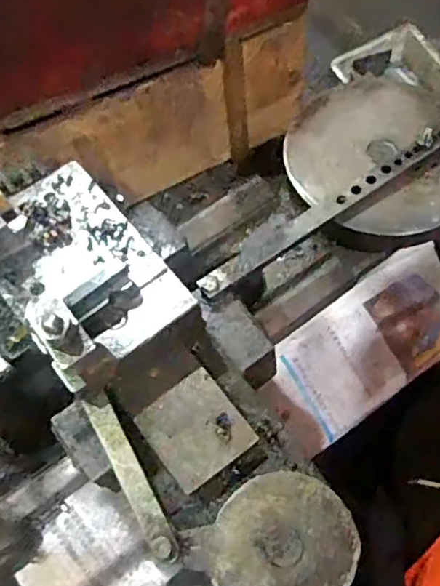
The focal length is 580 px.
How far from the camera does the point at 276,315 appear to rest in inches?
19.96

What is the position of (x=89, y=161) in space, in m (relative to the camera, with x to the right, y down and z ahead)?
(-0.136, -0.137, 0.659)

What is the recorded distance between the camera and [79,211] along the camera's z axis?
495mm

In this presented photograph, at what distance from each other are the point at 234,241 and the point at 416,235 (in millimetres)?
176

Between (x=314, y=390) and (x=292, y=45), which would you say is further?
(x=292, y=45)

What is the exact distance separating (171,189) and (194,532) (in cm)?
45.9

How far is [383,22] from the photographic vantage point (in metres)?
2.40

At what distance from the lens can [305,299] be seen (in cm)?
52.1

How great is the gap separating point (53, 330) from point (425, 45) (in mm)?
638

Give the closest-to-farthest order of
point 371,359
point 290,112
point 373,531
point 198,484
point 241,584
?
point 241,584 < point 198,484 < point 373,531 < point 371,359 < point 290,112

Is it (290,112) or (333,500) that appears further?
(290,112)

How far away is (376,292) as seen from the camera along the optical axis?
0.62 metres

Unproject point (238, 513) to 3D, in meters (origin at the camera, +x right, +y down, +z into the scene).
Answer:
(0.014, 0.154, 0.389)

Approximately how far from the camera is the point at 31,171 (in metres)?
0.56

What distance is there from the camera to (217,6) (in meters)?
0.58

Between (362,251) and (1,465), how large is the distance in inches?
14.83

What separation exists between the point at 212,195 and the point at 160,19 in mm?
229

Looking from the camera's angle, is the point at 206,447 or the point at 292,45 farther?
the point at 292,45

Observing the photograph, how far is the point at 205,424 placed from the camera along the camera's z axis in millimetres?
438

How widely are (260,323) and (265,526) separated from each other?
17.8cm

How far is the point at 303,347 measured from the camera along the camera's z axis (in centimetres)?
59.4

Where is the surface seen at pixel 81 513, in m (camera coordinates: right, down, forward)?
(-0.128, 0.208, 0.538)

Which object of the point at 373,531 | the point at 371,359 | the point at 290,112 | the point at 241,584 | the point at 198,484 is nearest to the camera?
the point at 241,584
